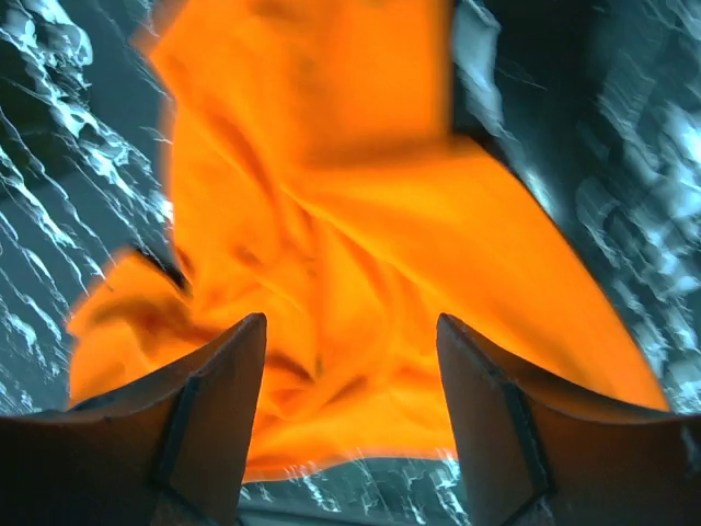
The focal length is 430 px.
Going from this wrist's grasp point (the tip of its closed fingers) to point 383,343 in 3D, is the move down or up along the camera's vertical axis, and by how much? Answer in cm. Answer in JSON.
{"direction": "down", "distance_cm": 3.4}

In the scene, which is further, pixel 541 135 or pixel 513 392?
pixel 541 135

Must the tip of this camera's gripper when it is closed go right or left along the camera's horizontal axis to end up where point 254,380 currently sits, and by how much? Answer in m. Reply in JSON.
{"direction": "left", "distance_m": 0.030}

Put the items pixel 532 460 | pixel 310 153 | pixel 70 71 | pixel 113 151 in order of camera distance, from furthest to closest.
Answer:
pixel 113 151 > pixel 70 71 > pixel 310 153 > pixel 532 460

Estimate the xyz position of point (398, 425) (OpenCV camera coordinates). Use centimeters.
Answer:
(3.5, 12.9, 35.0)

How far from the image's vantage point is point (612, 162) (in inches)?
7.97

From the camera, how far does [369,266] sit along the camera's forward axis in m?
0.270

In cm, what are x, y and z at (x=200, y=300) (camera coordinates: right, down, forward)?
(-12.0, 2.6, 33.4)

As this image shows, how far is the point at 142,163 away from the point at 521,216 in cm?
24.3

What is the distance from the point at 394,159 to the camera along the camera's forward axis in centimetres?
22.0

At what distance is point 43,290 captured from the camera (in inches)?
16.23

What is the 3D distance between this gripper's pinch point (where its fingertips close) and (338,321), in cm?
15.1

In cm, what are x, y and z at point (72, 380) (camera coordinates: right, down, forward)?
(-27.8, 11.1, 41.8)

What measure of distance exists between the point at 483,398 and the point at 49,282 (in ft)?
1.436

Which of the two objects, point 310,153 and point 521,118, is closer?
point 521,118

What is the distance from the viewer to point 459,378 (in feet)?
0.396

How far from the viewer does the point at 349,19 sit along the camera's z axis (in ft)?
0.653

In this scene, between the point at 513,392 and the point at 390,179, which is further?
the point at 390,179

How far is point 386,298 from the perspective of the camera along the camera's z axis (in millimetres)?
281

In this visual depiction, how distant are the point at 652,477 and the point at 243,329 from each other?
10.2 cm

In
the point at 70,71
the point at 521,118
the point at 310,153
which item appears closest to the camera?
the point at 521,118

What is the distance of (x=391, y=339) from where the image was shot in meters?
0.298

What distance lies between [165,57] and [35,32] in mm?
92

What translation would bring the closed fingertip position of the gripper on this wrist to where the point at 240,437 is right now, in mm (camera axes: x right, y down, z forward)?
(-30, 28, -31)

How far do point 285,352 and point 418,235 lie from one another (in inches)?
6.26

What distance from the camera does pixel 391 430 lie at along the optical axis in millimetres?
357

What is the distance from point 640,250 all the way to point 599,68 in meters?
0.096
